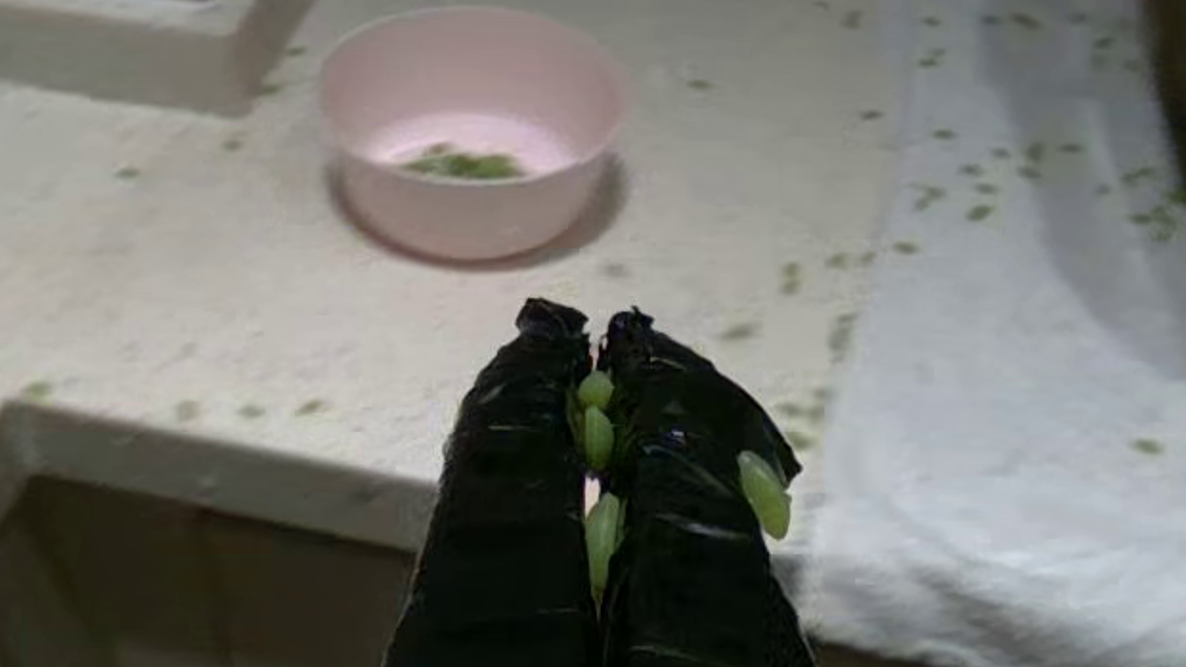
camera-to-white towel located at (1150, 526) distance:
38.5 cm.
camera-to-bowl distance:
51.2 cm.
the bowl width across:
11.1 cm.
